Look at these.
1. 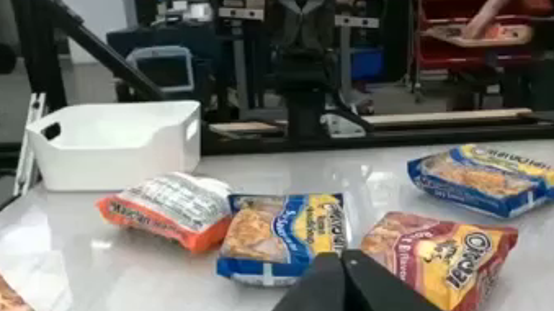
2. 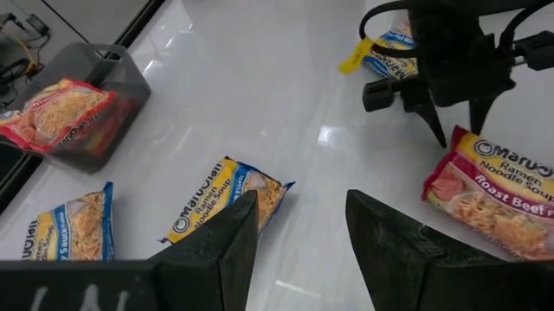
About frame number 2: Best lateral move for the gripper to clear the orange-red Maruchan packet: left.
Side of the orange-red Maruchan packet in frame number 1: left.
